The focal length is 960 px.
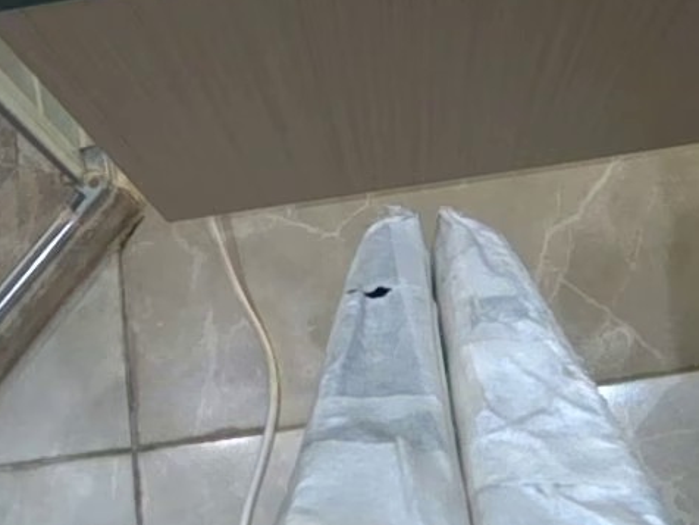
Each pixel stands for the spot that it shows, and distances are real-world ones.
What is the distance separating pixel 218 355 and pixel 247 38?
36.1 cm

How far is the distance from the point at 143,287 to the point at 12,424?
12.5cm

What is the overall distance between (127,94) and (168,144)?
0.05m

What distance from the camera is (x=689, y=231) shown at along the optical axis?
0.65 meters

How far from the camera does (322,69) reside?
336 millimetres

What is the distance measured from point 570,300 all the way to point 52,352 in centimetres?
35.1

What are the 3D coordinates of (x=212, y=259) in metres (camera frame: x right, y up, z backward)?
(-0.099, 0.000, -0.662)

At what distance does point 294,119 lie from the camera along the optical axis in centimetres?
37.5

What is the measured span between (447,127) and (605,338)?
0.916 feet

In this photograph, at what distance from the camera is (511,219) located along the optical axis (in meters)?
0.66

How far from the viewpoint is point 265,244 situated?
26.14 inches

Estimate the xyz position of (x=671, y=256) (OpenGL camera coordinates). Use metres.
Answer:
(0.214, 0.002, -0.644)

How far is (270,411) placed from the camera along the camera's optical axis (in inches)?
24.52

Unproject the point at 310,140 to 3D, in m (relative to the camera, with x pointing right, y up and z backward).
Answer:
(-0.018, 0.049, -0.397)

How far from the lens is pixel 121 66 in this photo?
0.31 metres

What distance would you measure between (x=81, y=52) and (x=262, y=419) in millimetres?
363

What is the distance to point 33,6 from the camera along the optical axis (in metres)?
0.27

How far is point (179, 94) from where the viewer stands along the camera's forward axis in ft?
1.12
